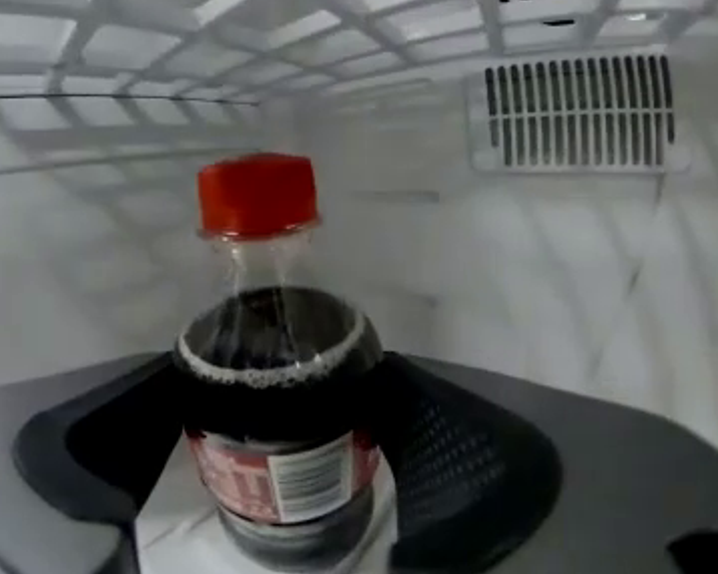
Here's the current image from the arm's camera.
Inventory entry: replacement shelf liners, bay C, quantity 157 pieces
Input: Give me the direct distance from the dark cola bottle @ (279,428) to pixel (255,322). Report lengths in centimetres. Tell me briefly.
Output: The distance is about 2.8 cm.
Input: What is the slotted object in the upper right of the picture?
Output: It is a vent grille set in the white wall.
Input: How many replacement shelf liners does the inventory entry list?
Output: The entry lists 157 pieces.
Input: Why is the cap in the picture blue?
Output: The cap is not blue; it is red.
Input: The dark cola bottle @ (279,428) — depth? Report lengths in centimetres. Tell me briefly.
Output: Close to 7.7 cm.
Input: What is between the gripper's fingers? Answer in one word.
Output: Bottle
